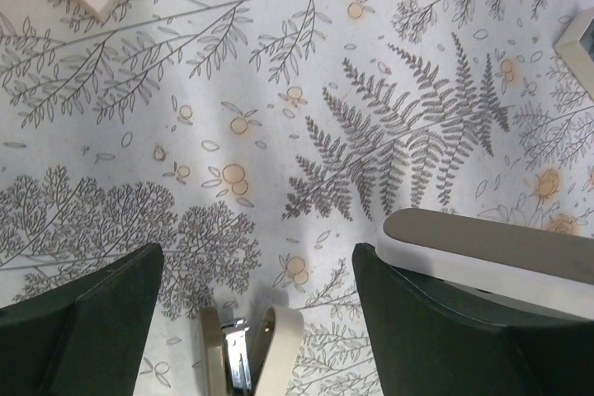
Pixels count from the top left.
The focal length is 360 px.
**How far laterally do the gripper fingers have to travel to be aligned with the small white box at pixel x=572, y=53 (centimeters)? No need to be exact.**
The lateral offset of the small white box at pixel x=572, y=53 from the gripper fingertips is 19 cm to the right.

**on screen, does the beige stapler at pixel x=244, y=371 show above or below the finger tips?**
The beige stapler at pixel x=244, y=371 appears below the finger tips in the photo.

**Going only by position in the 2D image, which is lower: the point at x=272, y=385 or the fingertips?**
The point at x=272, y=385 is lower in the 2D image.

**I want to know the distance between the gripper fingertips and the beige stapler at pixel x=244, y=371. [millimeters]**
From the end effector fingertips to the beige stapler at pixel x=244, y=371 it is 65 mm.

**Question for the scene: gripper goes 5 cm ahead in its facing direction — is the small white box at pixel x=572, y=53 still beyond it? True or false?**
True

